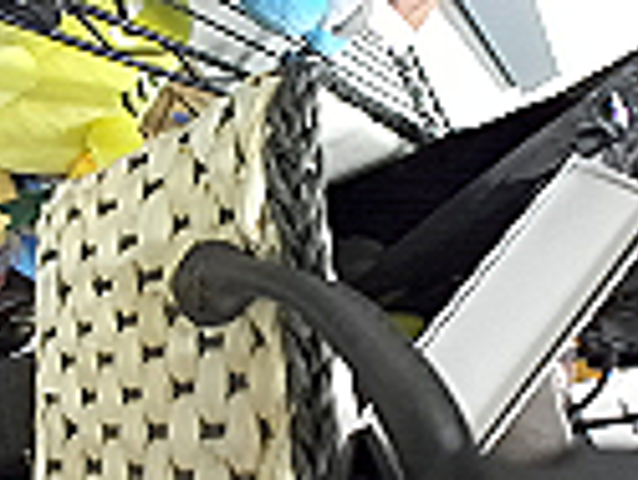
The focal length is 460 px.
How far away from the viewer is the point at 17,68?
1.285ft

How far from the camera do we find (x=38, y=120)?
1.402ft

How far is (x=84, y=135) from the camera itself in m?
0.450

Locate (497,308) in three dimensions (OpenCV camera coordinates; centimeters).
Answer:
(11.1, 4.3, 28.6)

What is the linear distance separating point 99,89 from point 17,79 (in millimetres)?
66

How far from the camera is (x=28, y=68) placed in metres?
0.396

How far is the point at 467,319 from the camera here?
286 millimetres

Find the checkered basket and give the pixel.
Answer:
[150,319]

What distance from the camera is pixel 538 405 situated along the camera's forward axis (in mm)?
366

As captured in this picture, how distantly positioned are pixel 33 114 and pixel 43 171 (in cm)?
7.1

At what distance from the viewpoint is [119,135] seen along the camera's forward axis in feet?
1.470

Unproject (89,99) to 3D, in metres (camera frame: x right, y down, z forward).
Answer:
(-0.219, -0.134, 0.432)

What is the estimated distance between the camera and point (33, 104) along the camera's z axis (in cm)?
41.9
